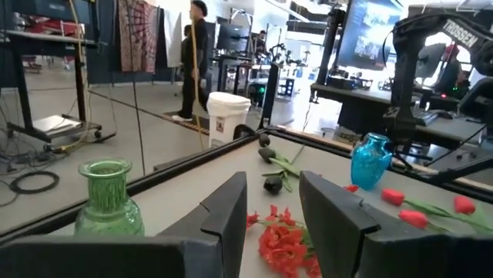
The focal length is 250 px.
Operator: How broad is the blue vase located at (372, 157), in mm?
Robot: Around 83 millimetres
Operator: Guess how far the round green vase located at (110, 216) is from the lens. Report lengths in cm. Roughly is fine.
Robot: Around 26 centimetres
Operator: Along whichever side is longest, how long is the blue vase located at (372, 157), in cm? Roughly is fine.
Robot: Around 13 centimetres
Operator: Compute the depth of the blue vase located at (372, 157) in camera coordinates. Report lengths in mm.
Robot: Around 566 millimetres
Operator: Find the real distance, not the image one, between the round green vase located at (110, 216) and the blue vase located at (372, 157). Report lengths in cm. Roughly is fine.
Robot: Around 53 centimetres
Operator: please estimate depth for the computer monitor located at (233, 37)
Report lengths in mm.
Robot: Around 4297 millimetres
